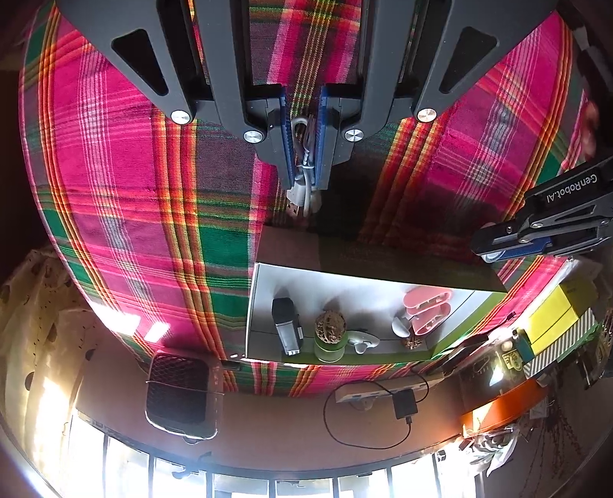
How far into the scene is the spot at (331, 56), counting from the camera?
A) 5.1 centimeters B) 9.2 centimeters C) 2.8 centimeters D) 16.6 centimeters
B) 9.2 centimeters
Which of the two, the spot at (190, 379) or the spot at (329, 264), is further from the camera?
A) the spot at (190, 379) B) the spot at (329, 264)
A) the spot at (190, 379)
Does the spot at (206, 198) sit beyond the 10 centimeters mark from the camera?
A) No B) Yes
B) Yes
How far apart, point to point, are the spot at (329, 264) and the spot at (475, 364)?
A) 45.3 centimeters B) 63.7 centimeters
B) 63.7 centimeters
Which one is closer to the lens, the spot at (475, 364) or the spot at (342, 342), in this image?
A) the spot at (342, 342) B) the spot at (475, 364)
A) the spot at (342, 342)
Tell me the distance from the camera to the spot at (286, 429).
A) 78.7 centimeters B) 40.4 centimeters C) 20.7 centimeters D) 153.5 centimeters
B) 40.4 centimeters
